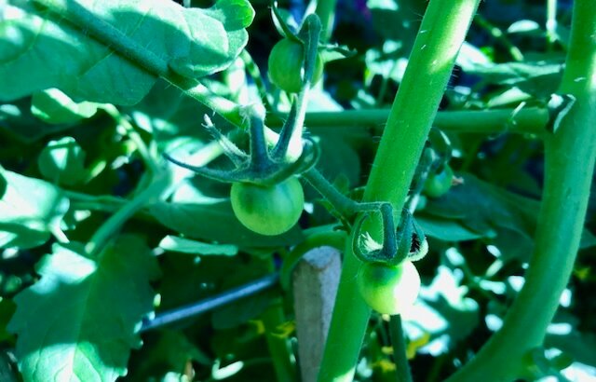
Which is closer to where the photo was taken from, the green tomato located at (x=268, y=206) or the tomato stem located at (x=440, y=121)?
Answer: The green tomato.
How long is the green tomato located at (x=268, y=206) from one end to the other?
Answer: ~1.5 cm.
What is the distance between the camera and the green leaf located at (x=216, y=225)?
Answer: ~33.2 cm.
